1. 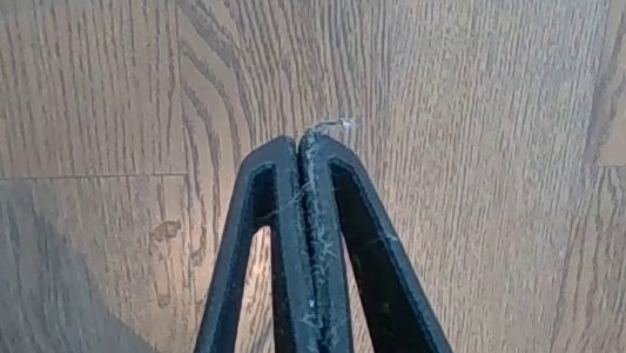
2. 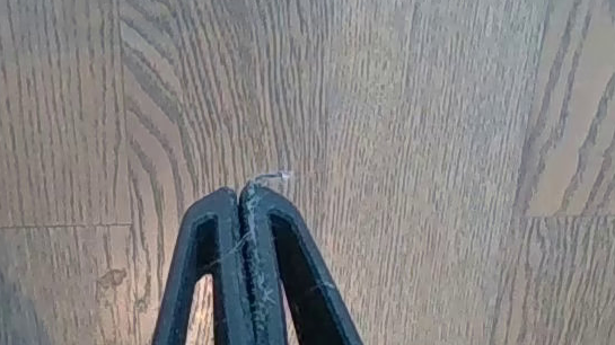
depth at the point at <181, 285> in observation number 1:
20 in
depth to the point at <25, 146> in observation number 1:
18 in
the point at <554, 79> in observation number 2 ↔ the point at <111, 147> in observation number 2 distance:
11 in
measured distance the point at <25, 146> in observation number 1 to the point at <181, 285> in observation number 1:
5 in
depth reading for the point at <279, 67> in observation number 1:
18 in
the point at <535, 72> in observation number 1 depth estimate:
18 in
